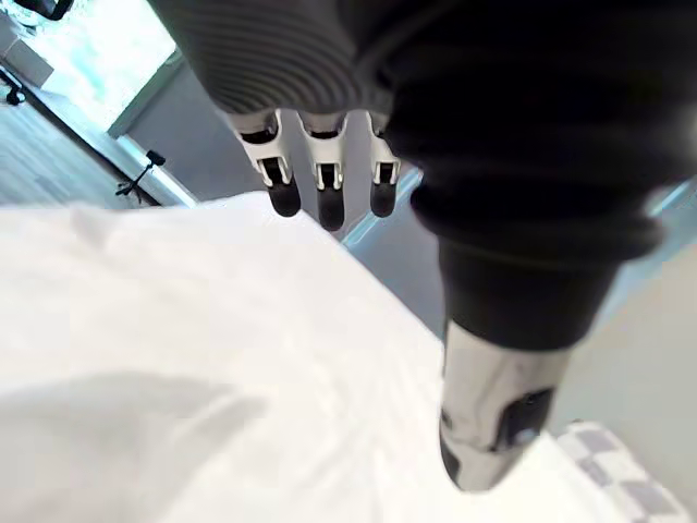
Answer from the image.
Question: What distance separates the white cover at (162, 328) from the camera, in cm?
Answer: Estimated at 24.0cm.

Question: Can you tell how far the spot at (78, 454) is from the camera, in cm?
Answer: It's about 13.2cm away.

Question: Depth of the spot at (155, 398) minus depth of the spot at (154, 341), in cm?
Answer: Something like -3.8cm.

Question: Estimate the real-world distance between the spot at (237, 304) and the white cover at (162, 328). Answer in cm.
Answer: About 10.5cm, straight-line.

